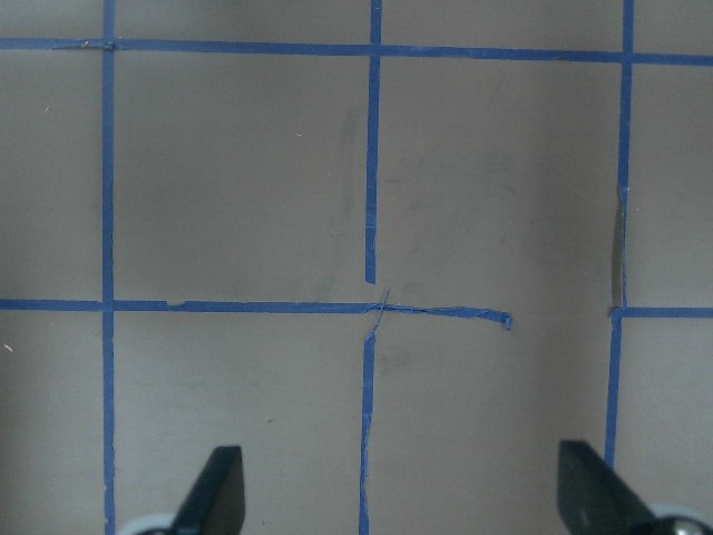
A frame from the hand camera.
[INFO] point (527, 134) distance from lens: 48.1cm
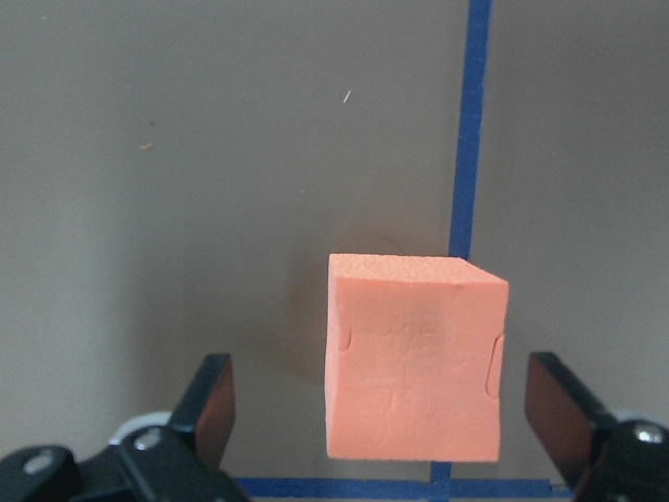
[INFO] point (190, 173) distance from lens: 21.0cm
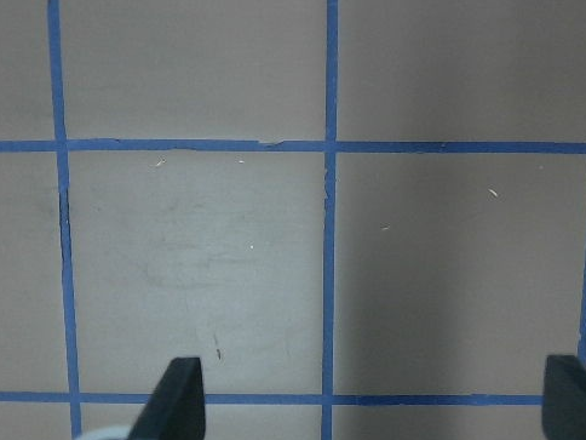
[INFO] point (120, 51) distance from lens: 50.7cm
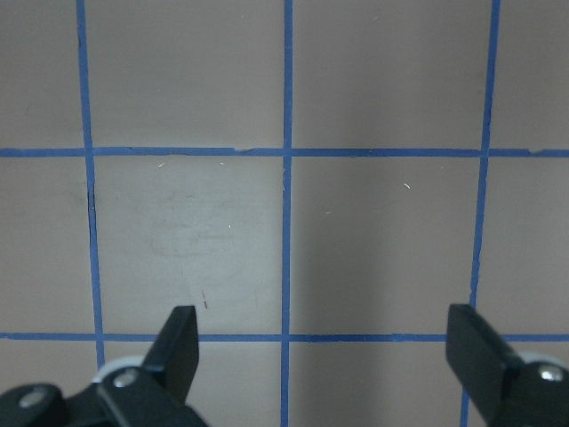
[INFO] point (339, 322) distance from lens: 53.7cm
